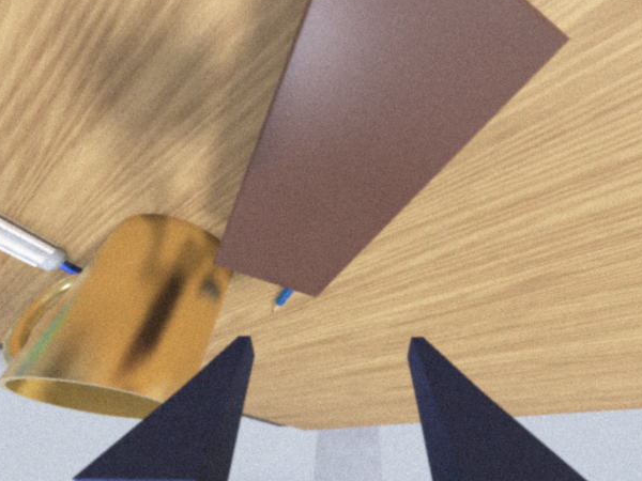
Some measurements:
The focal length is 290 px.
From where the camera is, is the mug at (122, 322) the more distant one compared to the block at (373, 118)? yes
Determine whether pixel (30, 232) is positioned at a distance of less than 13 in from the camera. yes
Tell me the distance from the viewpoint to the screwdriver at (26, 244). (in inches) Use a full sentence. The screwdriver at (26, 244) appears at a camera distance of 8 in.
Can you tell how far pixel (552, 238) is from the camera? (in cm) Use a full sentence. The camera sees pixel (552, 238) at a depth of 18 cm.
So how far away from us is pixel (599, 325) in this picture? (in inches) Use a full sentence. Pixel (599, 325) lies at roughly 10 in from the camera.
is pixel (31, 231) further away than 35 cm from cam no
